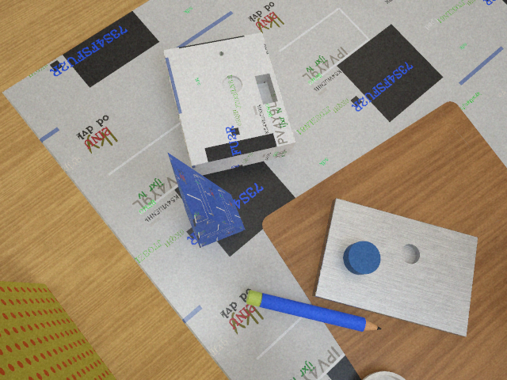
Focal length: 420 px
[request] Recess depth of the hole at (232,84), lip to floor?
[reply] Approximately 4 mm
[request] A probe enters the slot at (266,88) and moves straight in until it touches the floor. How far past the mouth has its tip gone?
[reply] Approximately 20 mm
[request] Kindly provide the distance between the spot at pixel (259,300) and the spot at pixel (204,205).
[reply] Approximately 160 mm
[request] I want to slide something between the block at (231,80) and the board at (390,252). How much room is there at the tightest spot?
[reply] Approximately 71 mm
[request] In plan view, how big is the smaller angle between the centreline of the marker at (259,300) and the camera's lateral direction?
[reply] Approximately 13 deg
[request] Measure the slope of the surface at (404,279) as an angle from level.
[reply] Approximately 0 deg
